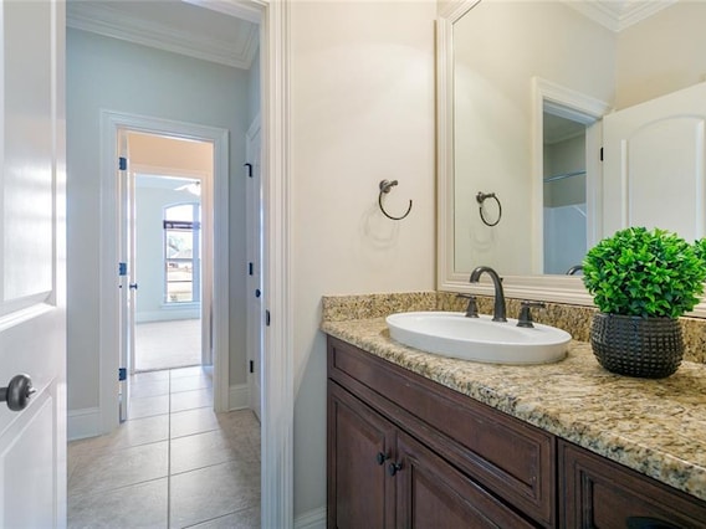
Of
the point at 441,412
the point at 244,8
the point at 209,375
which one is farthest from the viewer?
the point at 209,375

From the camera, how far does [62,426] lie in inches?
38.1

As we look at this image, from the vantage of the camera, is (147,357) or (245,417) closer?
(245,417)

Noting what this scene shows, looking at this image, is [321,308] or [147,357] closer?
[321,308]

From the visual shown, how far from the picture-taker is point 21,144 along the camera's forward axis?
2.37 feet

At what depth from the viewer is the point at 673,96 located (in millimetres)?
925

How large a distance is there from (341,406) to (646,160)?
1.24 metres

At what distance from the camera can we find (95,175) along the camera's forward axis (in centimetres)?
236

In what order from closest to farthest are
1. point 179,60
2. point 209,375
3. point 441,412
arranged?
point 441,412
point 179,60
point 209,375

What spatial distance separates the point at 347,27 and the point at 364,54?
0.38 feet

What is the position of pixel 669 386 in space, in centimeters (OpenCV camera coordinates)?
(60, 23, 64)

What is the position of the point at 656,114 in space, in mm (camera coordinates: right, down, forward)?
(856, -421, 960)

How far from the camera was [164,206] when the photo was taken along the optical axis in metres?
7.15

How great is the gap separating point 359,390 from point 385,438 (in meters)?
0.19

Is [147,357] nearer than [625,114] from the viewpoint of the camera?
No

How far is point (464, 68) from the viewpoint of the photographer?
5.05 ft

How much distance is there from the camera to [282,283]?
1319mm

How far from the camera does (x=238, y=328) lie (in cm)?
282

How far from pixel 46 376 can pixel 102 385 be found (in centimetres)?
188

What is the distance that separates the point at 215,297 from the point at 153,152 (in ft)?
6.82

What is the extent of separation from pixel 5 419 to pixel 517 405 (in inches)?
34.6

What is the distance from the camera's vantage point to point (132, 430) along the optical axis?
2.42 metres

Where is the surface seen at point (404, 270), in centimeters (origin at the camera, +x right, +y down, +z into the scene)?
(23, 3, 155)
